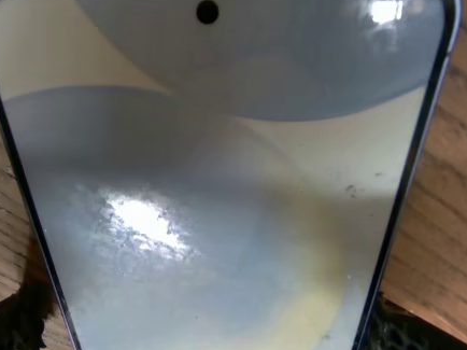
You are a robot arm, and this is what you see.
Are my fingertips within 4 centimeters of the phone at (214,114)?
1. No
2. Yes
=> 1
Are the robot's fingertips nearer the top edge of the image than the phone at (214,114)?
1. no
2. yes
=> 1
